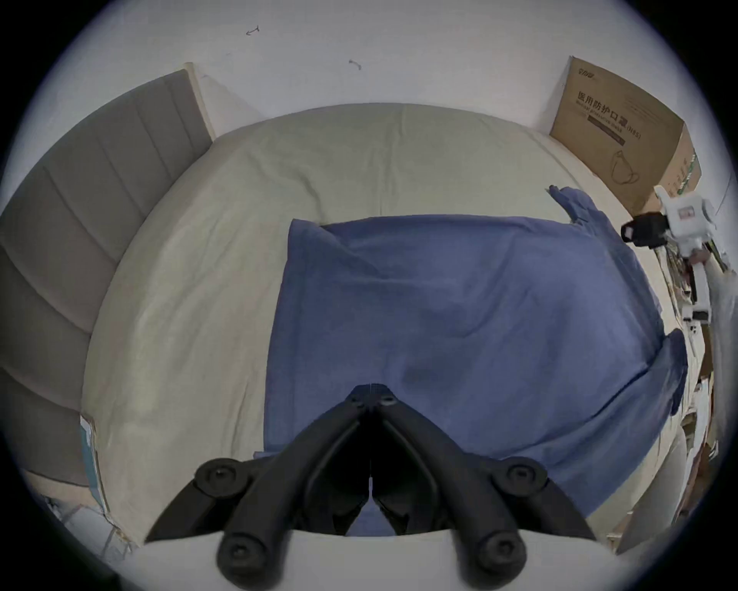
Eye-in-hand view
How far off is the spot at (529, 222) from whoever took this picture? The z-distance from the camera to the spot at (529, 222) is 0.234m.
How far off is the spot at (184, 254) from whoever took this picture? The z-distance from the camera to the spot at (184, 254) is 0.229m.
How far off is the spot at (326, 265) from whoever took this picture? The z-distance from the camera to the spot at (326, 265) is 0.205m.
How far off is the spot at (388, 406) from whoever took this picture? The z-distance from the camera to the spot at (388, 406) is 0.081m.
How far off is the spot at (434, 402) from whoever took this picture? The z-distance from the camera to the spot at (434, 402) is 0.141m.
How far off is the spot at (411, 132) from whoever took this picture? The z-distance from the camera to the spot at (411, 132) is 0.395m.
